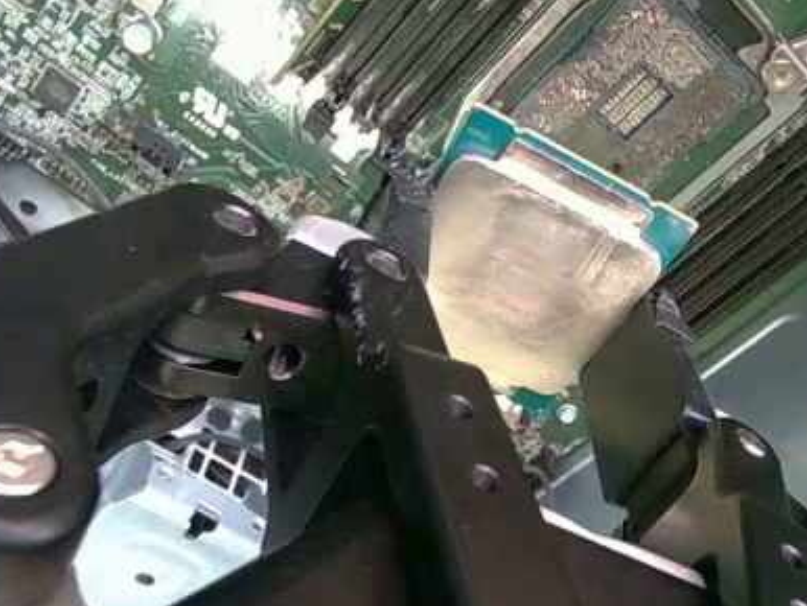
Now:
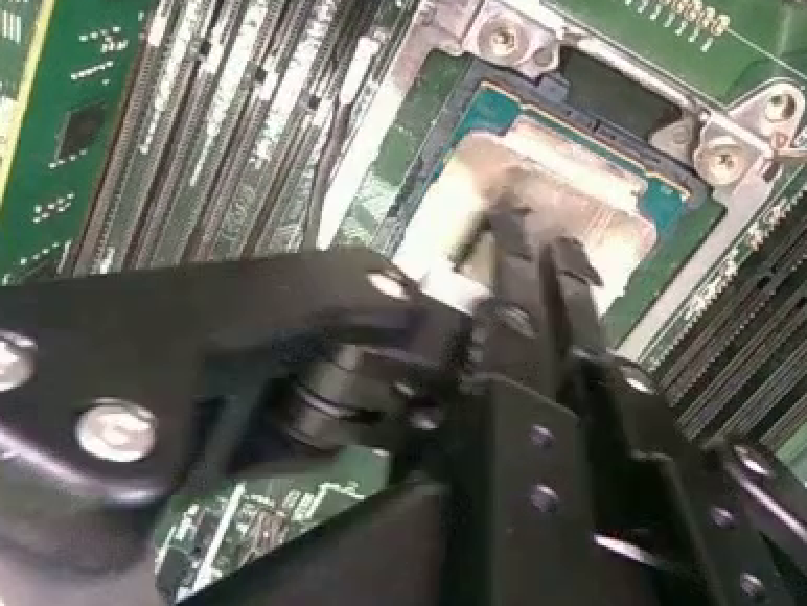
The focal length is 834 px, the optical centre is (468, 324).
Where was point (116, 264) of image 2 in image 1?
[355, 55]
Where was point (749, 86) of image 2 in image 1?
[806, 31]
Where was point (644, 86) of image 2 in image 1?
[744, 15]
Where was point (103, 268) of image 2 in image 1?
[345, 56]
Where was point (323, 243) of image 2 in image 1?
[504, 74]
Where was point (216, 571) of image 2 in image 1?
hidden
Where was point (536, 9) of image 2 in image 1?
out of view
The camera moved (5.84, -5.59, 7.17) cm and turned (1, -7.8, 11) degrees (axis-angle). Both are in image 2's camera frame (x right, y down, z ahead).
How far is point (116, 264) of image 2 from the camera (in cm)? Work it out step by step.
Match in image 1: (355, 55)
Lens distortion: small
Corrected for the turn = (355, 55) rotated by (-1, 7.8, -11) degrees = (422, 90)
Shift in x = 422 - 116 = 306 px
Pixels from centre = 422 - 468 = -46 px
Depth = (focal length × move right - pixels from centre × move ahead) / shift = (834 × 5.84 - (-46) × 7.17) / 306 = (4870.56 - (-329.82)) / 306 = 5200.38 / 306 = 17.0 cm
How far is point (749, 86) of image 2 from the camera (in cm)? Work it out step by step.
Match in image 1: (806, 31)
Lens distortion: small
Corrected for the turn = (806, 31) rotated by (-1, 7.8, -11) degrees = (877, -44)
Shift in y = -44 - 86 = -130 px
Pixels from centre = -44 - 324 = -368 px
Depth = (focal length × move down - pixels from centre × move ahead) / shift = (834 × (-5.59) - (-368) × 7.17) / (-130) = (-4662.06 - (-2638.56)) / (-130) = -2023.5 / (-130) = 15.6 cm
